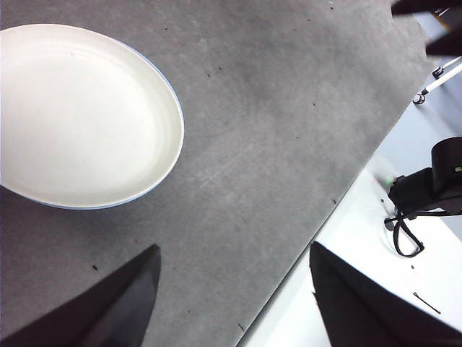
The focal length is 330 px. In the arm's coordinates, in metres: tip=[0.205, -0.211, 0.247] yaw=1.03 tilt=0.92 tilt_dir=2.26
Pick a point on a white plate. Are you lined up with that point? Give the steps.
White plate: at (80, 116)
Where the gripper would land if lowered straight down: (141, 310)
Offset right in the picture: about -0.087 m
Offset up in the picture: about 0.172 m
Picture right, in the arm's axes = (cos(yaw), sin(yaw)) = (cos(1.03), sin(1.03)) = (0.515, 0.857)
Picture up, in the arm's axes = (-sin(yaw), cos(yaw)) = (-0.857, 0.515)
Move = offset right * picture right + offset up * picture up = -0.087 * (0.515, 0.857) + 0.172 * (-0.857, 0.515) = (-0.192, 0.014) m
Target = tip + move = (0.205, -0.211) + (-0.192, 0.014) = (0.013, -0.197) m
Distance to move = sqrt((-0.192)^2 + 0.014^2) = 0.193 m
Lined up (within 0.02 m)? 0.193 >= 0.02, so no
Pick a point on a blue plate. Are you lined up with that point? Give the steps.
Blue plate: at (155, 184)
Where the gripper would land if lowered straight down: (141, 310)
Offset right in the picture: about -0.010 m (as if seen from straight overhead; perspective puts the point's pixel right of the landing spot)
Offset up in the picture: about 0.101 m
Picture right, in the arm's axes = (cos(yaw), sin(yaw)) = (cos(1.03), sin(1.03)) = (0.515, 0.857)
Picture up, in the arm's axes = (-sin(yaw), cos(yaw)) = (-0.857, 0.515)
Move = offset right * picture right + offset up * picture up = -0.010 * (0.515, 0.857) + 0.101 * (-0.857, 0.515) = (-0.092, 0.043) m
Target = tip + move = (0.205, -0.211) + (-0.092, 0.043) = (0.113, -0.168) m
Distance to move = sqrt((-0.092)^2 + 0.043^2) = 0.102 m
Lined up (within 0.02 m)? 0.102 >= 0.02, so no
